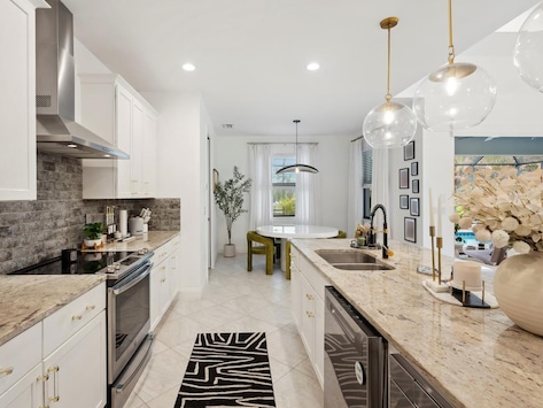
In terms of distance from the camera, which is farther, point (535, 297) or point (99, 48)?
point (99, 48)

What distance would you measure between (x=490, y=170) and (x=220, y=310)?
122 inches

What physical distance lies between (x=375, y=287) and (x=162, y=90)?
340cm

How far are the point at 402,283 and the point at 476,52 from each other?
13.1ft

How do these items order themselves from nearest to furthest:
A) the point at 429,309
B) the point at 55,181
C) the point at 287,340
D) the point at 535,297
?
the point at 535,297 → the point at 429,309 → the point at 55,181 → the point at 287,340

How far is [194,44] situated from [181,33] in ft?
0.62

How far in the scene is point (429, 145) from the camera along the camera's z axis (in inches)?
171

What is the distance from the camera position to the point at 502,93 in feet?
14.4

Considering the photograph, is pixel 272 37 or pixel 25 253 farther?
pixel 272 37

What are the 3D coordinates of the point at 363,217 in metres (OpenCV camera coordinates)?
(1.93, 0.28, 6.58)

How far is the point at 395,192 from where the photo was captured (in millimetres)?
5208

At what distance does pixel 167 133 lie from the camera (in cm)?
373

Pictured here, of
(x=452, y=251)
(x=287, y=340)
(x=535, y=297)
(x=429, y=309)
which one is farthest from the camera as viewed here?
(x=452, y=251)

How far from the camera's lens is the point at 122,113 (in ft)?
8.92

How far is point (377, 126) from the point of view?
2311mm

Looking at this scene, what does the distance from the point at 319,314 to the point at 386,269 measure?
0.53 m

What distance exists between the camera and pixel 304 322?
2477mm

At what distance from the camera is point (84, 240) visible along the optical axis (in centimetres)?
255

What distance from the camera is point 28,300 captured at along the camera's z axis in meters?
1.27

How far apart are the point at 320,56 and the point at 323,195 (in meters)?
4.45

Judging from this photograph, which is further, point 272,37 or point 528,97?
point 528,97

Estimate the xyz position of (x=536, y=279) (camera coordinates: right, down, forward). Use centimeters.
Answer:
(79, 23, 98)

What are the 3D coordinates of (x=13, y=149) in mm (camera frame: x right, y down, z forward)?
(-1233, -258, 1296)
